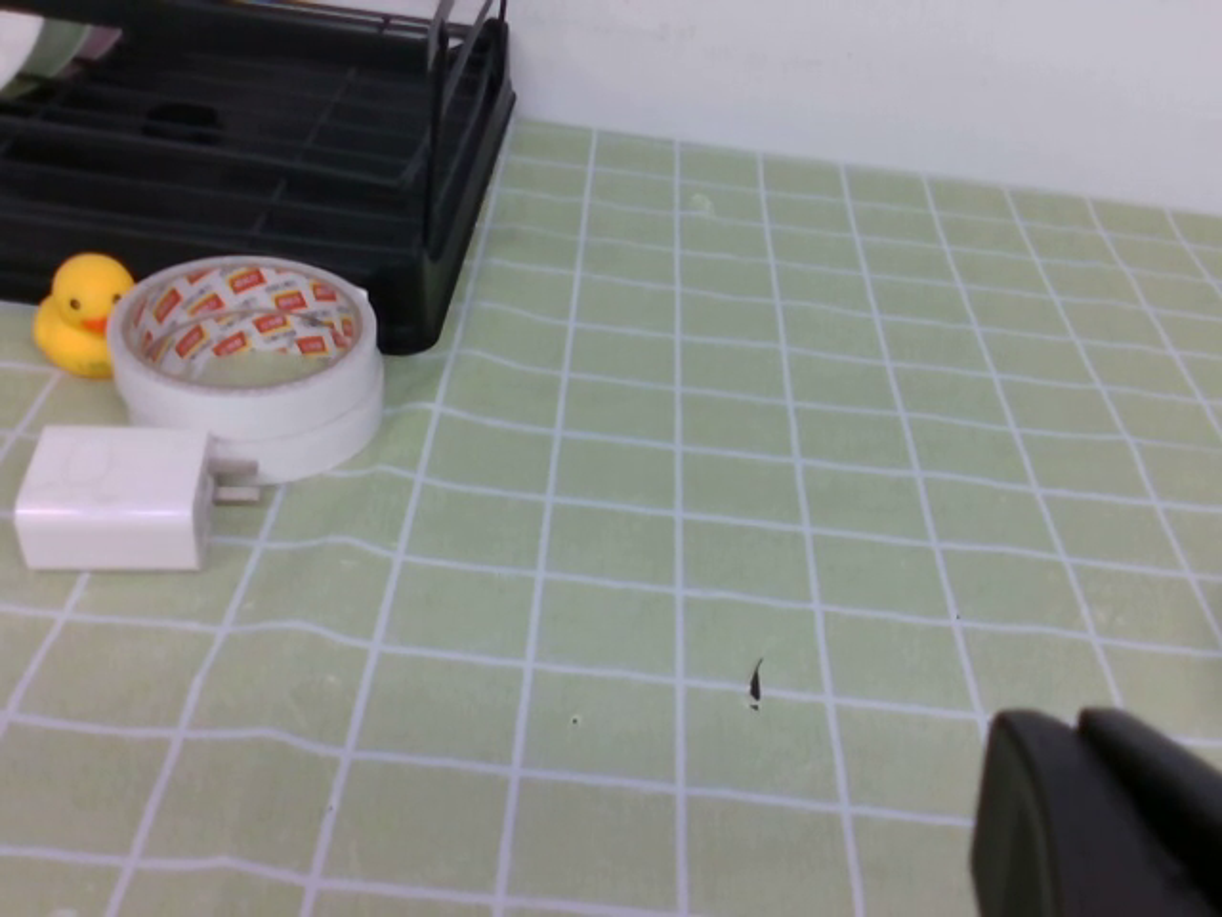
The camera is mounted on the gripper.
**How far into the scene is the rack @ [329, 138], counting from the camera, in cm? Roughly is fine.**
It's roughly 58 centimeters from the lens.

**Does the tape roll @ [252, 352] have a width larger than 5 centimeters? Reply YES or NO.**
YES

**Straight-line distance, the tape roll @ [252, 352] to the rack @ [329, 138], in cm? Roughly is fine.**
About 17 centimeters, straight-line.

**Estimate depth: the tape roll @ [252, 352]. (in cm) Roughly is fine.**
That's 46 centimeters.

